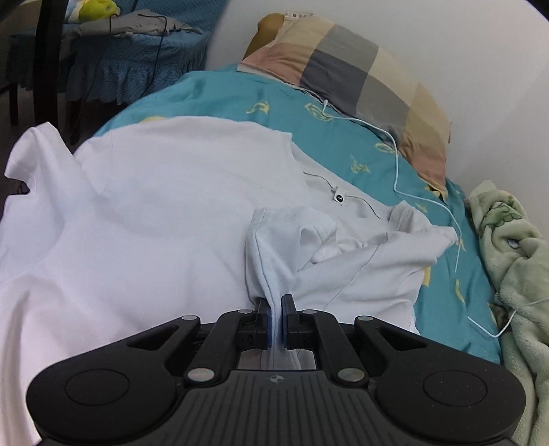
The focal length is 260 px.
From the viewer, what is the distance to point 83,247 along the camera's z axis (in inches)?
4.96

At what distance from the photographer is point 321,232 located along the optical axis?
0.176 metres

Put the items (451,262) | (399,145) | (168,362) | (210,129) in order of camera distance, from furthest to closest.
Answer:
1. (399,145)
2. (451,262)
3. (210,129)
4. (168,362)

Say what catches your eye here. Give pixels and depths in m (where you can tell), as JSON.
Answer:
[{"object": "checked pillow", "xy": [357, 72], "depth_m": 0.593}, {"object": "white T-shirt", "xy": [144, 213], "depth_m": 0.166}, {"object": "green fleece blanket", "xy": [515, 261]}, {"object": "blue-covered chair", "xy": [113, 55], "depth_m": 0.444}, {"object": "teal bedsheet", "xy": [220, 93], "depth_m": 0.360}, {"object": "white cable", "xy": [397, 162]}]

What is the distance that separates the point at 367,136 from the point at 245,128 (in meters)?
0.382

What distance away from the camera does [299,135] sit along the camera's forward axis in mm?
389

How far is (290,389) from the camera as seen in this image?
54 millimetres

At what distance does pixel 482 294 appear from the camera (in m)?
0.407

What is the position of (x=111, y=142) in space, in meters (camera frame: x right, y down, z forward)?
(-0.164, -0.096, 0.201)

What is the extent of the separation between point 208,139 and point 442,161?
0.765m

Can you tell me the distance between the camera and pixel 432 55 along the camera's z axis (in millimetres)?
663

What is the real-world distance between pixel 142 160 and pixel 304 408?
0.751 feet

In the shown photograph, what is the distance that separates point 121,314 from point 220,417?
10.6 centimetres

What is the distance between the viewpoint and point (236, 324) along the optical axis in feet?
0.296

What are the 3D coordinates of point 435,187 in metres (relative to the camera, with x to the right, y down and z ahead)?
(0.460, -0.148, 0.630)

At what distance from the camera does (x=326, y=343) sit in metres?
0.075

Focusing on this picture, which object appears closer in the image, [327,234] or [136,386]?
[136,386]

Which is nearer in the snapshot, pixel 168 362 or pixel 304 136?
pixel 168 362
